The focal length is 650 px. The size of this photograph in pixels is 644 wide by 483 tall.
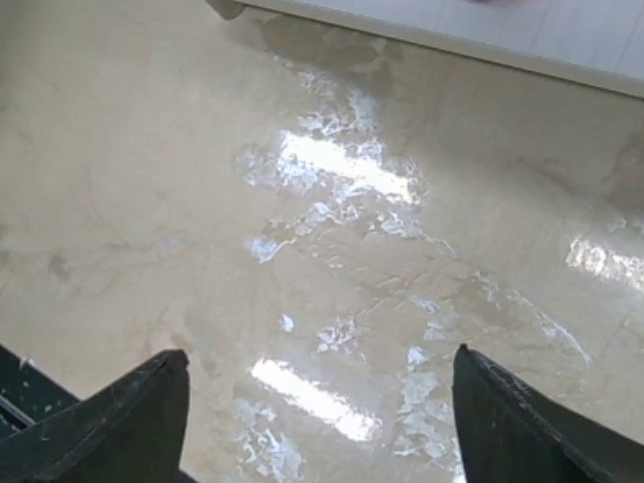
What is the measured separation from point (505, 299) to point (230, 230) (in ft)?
0.550

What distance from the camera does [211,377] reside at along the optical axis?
381 mm

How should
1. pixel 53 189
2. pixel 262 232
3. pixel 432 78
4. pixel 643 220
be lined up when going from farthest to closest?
pixel 53 189, pixel 262 232, pixel 432 78, pixel 643 220

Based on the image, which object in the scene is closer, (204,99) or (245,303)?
(245,303)

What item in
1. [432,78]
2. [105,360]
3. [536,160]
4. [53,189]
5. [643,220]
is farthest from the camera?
[53,189]

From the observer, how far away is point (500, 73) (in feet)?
1.123

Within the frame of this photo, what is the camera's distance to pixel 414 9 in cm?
29.7

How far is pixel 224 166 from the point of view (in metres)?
0.405

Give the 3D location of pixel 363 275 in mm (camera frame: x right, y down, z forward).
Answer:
(23, 19, 353)

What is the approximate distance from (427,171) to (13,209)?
309mm

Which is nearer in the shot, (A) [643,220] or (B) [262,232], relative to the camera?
(A) [643,220]

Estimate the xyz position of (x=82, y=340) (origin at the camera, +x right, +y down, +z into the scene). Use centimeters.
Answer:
(-15.9, 6.6, 42.6)

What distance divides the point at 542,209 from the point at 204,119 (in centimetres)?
21.7

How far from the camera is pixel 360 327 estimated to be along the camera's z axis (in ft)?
1.142

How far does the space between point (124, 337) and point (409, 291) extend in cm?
19.1

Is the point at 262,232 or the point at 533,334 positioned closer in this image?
the point at 533,334

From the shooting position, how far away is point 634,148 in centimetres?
30.8

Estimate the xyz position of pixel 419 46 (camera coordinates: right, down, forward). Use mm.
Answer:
(54, -107, 364)

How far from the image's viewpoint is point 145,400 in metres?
0.113

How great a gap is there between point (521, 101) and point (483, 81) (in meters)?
0.023

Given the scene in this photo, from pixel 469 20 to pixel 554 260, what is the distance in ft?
0.391

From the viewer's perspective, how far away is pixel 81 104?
46.6cm

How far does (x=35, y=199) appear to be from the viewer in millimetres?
467
